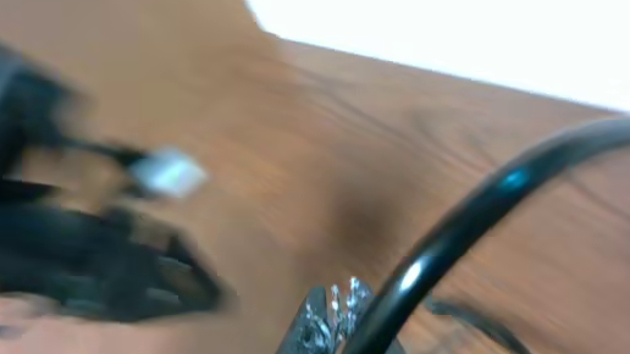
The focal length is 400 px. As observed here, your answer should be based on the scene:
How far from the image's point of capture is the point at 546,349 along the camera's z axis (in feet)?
1.04

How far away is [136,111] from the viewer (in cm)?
82.7

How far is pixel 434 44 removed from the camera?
0.58 m

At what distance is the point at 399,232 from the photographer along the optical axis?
17.57 inches

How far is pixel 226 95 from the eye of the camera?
82.4 centimetres

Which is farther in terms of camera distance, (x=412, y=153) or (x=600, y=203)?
(x=412, y=153)

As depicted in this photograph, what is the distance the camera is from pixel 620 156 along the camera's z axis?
0.39 metres

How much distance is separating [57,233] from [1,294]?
0.145 feet

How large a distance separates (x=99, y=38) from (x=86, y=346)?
52.7 centimetres

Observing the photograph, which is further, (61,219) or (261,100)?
(261,100)

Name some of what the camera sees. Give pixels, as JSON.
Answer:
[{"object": "cable", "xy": [495, 195]}]

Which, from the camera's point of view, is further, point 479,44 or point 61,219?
point 479,44

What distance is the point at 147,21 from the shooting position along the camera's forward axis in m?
0.77

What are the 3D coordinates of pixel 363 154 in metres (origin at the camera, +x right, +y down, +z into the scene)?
(0.068, -0.031, 0.551)

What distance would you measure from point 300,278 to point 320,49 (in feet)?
1.63

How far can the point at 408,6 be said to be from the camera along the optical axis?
1.856ft

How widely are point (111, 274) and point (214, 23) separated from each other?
73.1cm

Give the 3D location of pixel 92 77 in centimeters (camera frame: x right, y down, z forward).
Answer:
(-41.6, -18.6, 75.6)
